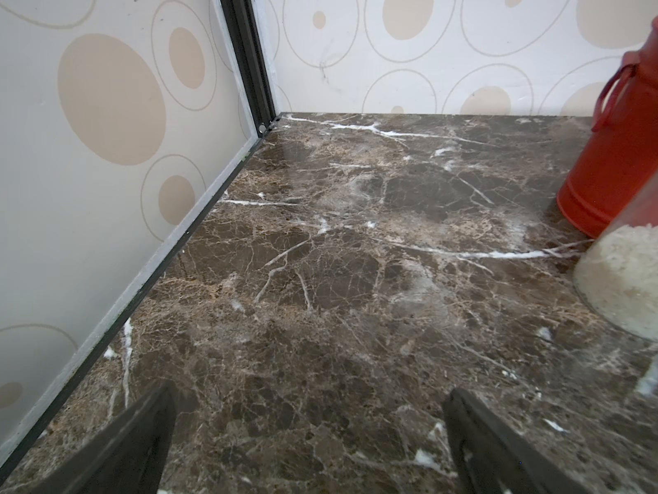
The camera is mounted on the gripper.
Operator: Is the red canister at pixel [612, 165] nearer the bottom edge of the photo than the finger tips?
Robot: no
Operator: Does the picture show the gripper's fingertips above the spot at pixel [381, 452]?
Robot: yes
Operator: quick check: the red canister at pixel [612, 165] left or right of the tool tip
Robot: right
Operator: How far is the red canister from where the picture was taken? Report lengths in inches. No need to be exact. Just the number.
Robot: 7
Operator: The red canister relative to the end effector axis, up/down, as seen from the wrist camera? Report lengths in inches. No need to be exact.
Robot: up by 2
